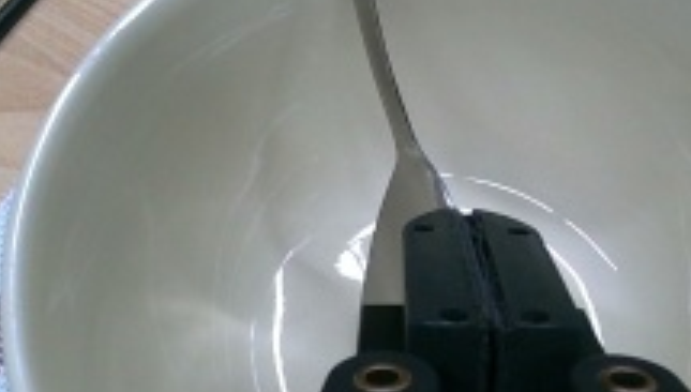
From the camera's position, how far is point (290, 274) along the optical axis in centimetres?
14.6

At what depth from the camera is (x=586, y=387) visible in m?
0.068

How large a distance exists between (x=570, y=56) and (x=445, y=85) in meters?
0.025

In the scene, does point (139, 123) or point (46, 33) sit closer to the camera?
point (139, 123)

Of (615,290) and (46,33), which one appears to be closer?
(615,290)

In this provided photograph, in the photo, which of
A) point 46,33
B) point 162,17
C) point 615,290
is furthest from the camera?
point 46,33

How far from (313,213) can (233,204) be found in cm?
1.9

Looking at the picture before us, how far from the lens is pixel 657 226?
5.33 inches

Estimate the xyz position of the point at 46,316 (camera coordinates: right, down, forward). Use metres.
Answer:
(-0.037, 0.015, 0.090)

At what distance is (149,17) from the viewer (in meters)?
0.106

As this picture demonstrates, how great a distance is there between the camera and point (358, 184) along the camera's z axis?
0.485 ft

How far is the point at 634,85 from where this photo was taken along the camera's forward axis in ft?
0.416

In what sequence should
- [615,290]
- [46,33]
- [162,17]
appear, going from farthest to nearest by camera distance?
[46,33] > [615,290] > [162,17]

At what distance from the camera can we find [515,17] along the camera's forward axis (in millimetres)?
127

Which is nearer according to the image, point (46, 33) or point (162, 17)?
point (162, 17)

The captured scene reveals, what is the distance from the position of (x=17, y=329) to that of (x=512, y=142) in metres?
0.101

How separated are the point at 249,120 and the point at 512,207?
63 mm

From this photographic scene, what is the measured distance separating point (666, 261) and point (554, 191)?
0.092 ft

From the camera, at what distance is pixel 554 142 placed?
143 millimetres

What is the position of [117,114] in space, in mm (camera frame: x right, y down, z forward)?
(-32, -11, 103)

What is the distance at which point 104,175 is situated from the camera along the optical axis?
0.102m

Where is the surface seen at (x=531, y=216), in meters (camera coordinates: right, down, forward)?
(0.042, 0.005, 0.154)

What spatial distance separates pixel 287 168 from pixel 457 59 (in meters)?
0.039
